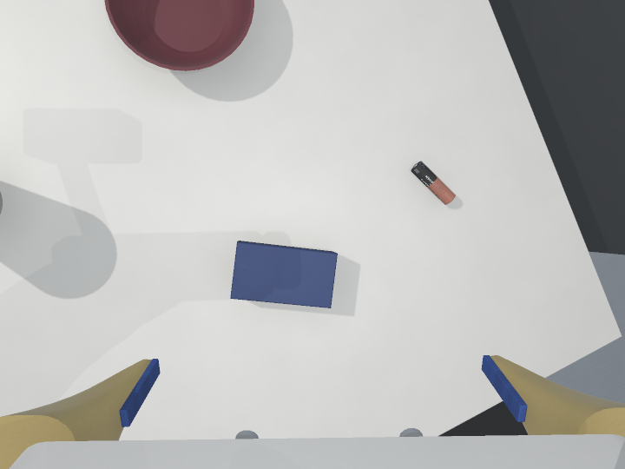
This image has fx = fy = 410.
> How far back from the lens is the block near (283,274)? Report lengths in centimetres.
37.4 cm
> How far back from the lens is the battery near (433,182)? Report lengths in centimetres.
40.3 cm
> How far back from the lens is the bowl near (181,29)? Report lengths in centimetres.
37.8 cm
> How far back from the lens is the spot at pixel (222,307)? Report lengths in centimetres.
39.5 cm
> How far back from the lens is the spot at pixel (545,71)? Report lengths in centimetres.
64.6 cm
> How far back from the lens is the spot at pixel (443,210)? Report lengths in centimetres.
42.0 cm
